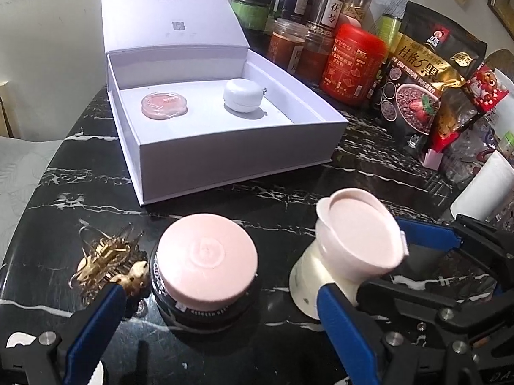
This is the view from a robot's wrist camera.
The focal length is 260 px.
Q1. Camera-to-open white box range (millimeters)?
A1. 211 millimeters

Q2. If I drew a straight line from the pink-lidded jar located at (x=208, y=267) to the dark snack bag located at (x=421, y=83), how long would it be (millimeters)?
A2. 479 millimeters

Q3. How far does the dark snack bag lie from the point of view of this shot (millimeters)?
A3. 317 millimeters

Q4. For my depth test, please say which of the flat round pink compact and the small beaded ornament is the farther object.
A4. the flat round pink compact

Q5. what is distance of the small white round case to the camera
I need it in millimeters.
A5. 297 millimeters

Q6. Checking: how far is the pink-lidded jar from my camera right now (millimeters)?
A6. 121 millimeters

